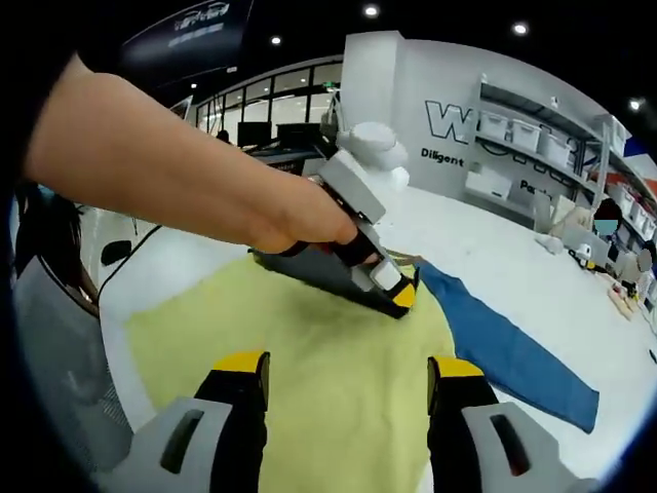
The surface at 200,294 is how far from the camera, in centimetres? It's about 25.9 cm away.
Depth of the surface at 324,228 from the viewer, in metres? Approximately 0.158 m.
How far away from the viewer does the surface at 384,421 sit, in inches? Looks like 5.7 in.
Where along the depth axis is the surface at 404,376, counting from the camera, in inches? 7.3 in, roughly.
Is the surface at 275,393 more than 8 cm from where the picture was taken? yes
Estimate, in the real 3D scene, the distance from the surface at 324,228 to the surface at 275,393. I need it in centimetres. My estimate is 15.2 cm.
